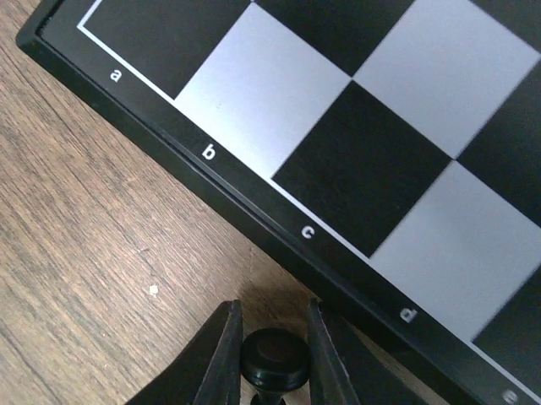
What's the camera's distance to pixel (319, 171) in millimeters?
Along the camera's viewing axis, pixel (319, 171) is 81 millimetres out.
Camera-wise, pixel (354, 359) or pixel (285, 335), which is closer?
In the depth comparison of pixel (354, 359) and pixel (285, 335), the closer one is pixel (354, 359).
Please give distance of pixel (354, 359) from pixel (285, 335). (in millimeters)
The Euclidean distance from pixel (354, 359) to pixel (285, 335) measures 35 millimetres.
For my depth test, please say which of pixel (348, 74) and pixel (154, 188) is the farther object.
Of pixel (348, 74) and pixel (154, 188), the camera is farther from pixel (154, 188).
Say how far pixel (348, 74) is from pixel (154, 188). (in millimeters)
In the real scene, pixel (348, 74) and pixel (154, 188) are separated by 64 millimetres, point to point.
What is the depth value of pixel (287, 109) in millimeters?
The depth at pixel (287, 109) is 81 millimetres.
